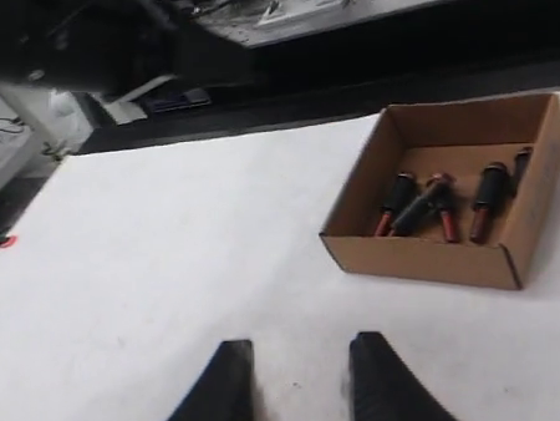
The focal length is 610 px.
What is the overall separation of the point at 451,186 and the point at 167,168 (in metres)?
0.42

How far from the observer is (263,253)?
0.60 m

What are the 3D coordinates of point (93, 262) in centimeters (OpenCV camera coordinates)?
(-22.6, 6.3, 75.0)

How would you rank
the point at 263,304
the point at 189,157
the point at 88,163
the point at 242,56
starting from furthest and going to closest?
1. the point at 88,163
2. the point at 189,157
3. the point at 263,304
4. the point at 242,56

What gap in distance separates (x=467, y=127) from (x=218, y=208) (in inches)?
11.47

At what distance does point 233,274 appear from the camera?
602 millimetres

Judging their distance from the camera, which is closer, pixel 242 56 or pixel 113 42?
pixel 113 42

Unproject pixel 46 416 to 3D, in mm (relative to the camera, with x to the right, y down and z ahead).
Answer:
(-224, 198, 599)

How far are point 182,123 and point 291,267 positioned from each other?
1.323ft

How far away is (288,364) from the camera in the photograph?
492 millimetres

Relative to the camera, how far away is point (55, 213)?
2.944 feet

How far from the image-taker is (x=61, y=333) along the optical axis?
0.68 m

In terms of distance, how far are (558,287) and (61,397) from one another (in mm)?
464

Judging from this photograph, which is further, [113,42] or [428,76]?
[428,76]

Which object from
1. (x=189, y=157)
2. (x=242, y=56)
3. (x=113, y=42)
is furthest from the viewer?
(x=189, y=157)

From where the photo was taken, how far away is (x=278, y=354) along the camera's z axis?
0.50m

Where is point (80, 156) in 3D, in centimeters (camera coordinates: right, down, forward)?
(-32.2, -8.7, 99.8)

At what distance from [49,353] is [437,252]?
0.44m

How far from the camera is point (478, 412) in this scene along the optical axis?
1.275 feet

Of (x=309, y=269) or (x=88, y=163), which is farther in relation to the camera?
(x=88, y=163)

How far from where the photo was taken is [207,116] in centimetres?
86.9

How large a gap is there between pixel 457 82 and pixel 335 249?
0.822ft

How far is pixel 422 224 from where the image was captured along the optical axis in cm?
51.5
